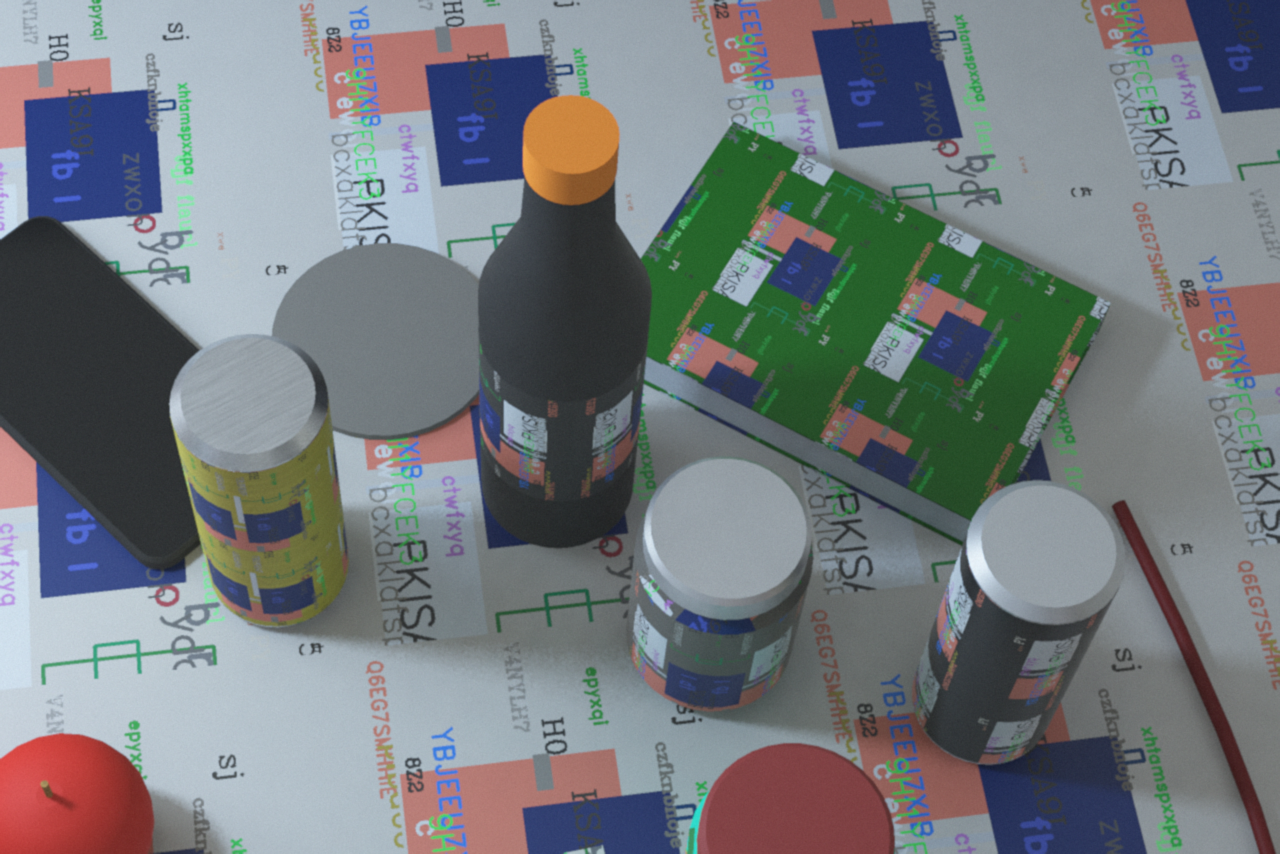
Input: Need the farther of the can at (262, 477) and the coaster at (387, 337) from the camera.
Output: The coaster
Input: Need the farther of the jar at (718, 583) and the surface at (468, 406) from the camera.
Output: The surface at (468, 406)
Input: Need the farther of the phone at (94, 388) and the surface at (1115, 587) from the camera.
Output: The phone at (94, 388)
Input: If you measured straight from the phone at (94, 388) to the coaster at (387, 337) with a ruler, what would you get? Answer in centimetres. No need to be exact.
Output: 12 cm
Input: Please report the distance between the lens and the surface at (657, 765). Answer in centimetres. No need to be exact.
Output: 91 cm
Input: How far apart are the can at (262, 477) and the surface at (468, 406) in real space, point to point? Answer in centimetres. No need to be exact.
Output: 17 cm
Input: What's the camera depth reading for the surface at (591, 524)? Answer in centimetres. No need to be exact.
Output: 94 cm
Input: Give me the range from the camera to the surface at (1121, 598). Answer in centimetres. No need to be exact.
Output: 95 cm
